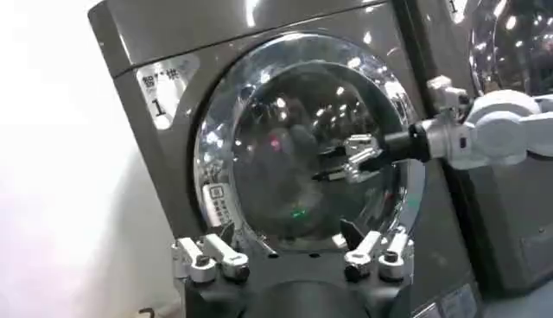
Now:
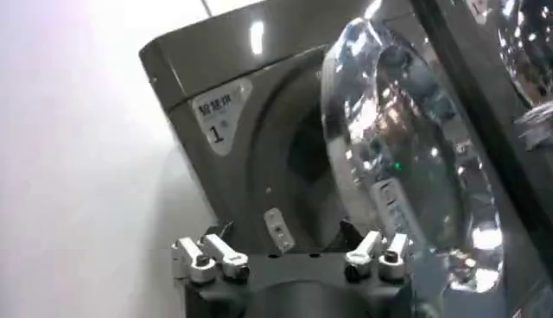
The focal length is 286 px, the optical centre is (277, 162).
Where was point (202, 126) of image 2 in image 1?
[146, 98]
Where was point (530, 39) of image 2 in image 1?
[516, 45]
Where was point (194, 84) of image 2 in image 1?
[142, 53]
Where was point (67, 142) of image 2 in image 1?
[42, 89]
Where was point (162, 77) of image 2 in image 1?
[109, 42]
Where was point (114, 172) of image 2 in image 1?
[88, 126]
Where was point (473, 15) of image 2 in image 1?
[449, 12]
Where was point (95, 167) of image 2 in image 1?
[69, 118]
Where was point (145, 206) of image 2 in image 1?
[117, 163]
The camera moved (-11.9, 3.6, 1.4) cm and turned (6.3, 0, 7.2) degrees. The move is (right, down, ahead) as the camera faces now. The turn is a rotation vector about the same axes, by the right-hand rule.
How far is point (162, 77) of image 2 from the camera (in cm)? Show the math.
Match in image 1: (109, 42)
Lens distortion: small
With the camera's turn undone = (109, 42) rotated by (-6.3, 0, -7.2) degrees = (104, 98)
Disparity in x = 104 − 162 = -58 px
Pixels from centre = 104 − 277 = -173 px
Depth = (focal length × move right − pixels from centre × move ahead) ÷ disparity = (286 × (-11.9) − (-173) × 1.4) ÷ (-58) = (-3403.4 − (-242.2)) ÷ (-58) = -3161.2 ÷ (-58) = 54.5 cm
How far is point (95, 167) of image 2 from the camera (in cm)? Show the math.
Match in image 1: (69, 118)
Lens distortion: small
With the camera's turn undone = (69, 118) rotated by (-6.3, 0, -7.2) degrees = (68, 176)
Disparity in x = 68 − 95 = -27 px
Pixels from centre = 68 − 277 = -209 px
Depth = (focal length × move right − pixels from centre × move ahead) ÷ disparity = (286 × (-11.9) − (-209) × 1.4) ÷ (-27) = (-3403.4 − (-292.6)) ÷ (-27) = -3110.8 ÷ (-27) = 115.2 cm
